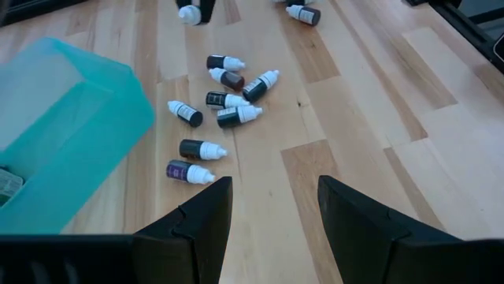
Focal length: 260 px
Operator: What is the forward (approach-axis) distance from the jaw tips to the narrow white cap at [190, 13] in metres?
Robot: 0.18 m
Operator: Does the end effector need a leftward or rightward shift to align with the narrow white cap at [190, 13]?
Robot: Left
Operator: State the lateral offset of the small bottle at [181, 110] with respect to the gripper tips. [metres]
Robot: Left 0.09 m
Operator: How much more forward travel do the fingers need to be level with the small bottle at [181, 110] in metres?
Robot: 0.18 m
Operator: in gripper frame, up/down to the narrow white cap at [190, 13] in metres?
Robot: Up 0.09 m
